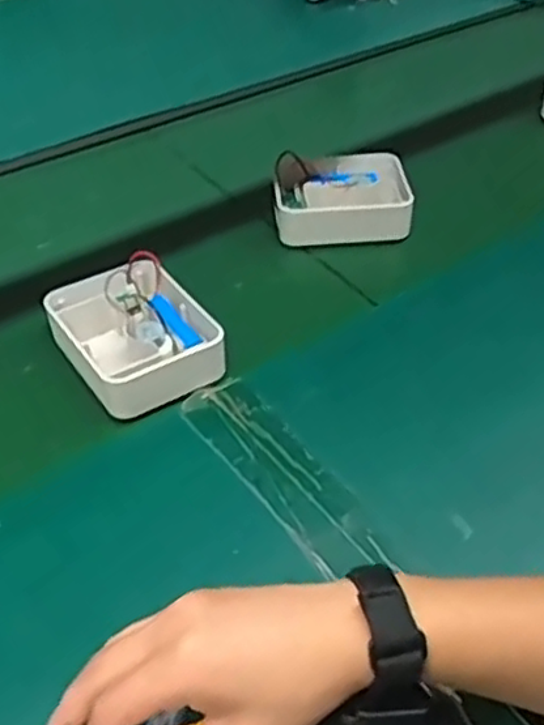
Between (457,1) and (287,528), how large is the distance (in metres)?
0.993

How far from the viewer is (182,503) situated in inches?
20.99

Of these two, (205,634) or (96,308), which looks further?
(96,308)

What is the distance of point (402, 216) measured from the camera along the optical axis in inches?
29.23

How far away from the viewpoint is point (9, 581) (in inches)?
19.37

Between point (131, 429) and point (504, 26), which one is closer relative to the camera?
point (131, 429)

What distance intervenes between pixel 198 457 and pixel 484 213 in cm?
38.4

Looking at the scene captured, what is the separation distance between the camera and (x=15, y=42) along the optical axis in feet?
3.766

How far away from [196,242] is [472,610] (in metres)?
0.474

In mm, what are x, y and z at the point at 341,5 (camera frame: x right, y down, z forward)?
(104, -524, 1191)

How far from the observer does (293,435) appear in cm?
57.2

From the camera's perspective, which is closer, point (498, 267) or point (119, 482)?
point (119, 482)

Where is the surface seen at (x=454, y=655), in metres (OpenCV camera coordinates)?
(0.089, 0.143, 0.379)

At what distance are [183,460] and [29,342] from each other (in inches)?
7.51

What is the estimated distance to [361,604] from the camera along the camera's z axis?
0.356 m

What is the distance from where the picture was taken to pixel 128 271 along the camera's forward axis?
667mm

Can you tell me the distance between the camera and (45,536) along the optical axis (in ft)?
1.679

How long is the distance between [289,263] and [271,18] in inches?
24.64

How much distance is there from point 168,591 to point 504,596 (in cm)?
20.9

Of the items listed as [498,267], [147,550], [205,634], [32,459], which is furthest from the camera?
[498,267]

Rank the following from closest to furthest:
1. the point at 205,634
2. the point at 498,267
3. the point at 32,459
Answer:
the point at 205,634
the point at 32,459
the point at 498,267

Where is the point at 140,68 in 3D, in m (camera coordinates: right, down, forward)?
(-0.198, -0.447, 1.254)

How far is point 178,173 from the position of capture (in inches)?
32.64
